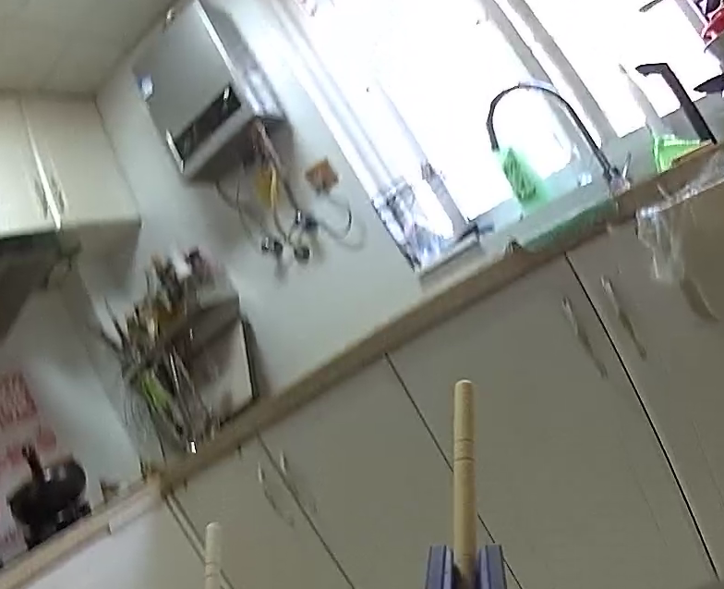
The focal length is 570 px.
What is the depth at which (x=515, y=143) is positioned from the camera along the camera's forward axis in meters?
1.508

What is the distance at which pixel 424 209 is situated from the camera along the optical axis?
166.2 cm

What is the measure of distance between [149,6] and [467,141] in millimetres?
1340

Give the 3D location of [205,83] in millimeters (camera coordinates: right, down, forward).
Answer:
(-500, -669, 1649)

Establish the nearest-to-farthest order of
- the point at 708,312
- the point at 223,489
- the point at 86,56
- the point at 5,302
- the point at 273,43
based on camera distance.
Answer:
the point at 708,312
the point at 223,489
the point at 5,302
the point at 273,43
the point at 86,56

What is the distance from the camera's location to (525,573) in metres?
0.969

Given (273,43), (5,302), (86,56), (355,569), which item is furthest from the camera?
(86,56)

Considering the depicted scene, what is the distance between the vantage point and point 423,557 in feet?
3.494

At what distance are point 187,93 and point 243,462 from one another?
1.151 metres

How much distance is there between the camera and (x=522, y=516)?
960 millimetres

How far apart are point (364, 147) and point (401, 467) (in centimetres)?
102.5

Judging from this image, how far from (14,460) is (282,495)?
1.039 metres

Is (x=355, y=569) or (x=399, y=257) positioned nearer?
(x=355, y=569)

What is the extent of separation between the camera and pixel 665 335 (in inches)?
32.02

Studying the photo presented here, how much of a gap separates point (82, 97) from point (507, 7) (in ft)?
5.454

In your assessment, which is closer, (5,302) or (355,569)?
(355,569)

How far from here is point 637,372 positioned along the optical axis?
84.2 centimetres

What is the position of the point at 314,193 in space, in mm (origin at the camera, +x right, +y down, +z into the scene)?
(-148, -307, 1707)

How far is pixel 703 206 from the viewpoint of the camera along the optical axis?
0.660 m

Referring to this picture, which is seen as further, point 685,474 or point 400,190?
point 400,190

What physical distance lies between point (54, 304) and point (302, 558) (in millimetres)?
1458

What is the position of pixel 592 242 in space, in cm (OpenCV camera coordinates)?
(36.1, -9.4, 85.9)

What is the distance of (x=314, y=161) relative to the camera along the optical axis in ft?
5.577
